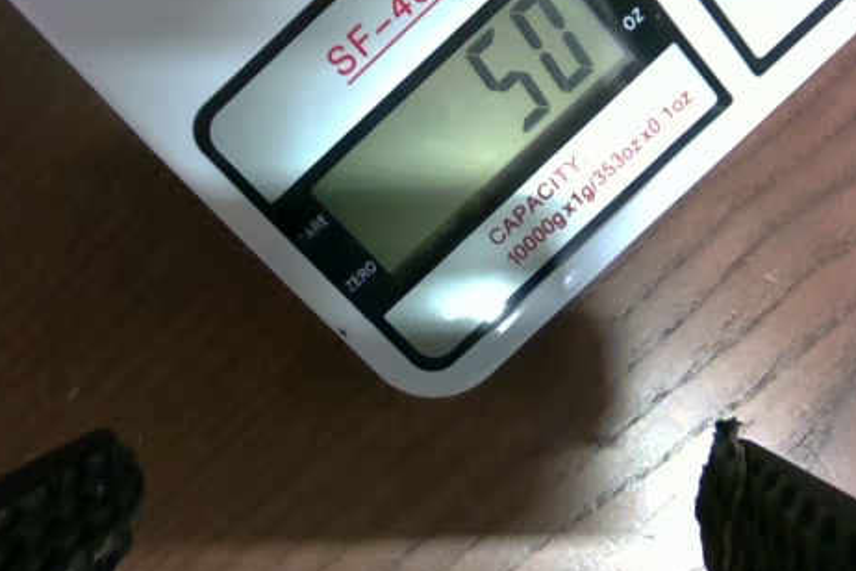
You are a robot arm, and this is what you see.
[request] Give me the side offset to the display located at (545, 54), measured from the fingertips. A rough figure will do.
[reply] Right: 2 centimetres.
[request] In the image seen by the wrist camera, must the arm shift upward or downward to aim at the display located at (545, 54)?
A. up
B. down
[reply] A
[request] I need the distance from the fingertips to the scale located at (440, 101).
A. 3 centimetres
B. 6 centimetres
C. 10 centimetres
[reply] B
[request] 1.2 centimetres forward along the gripper axis — would that still leave it short of the display located at (545, 54)?
A. Yes
B. No
[reply] A
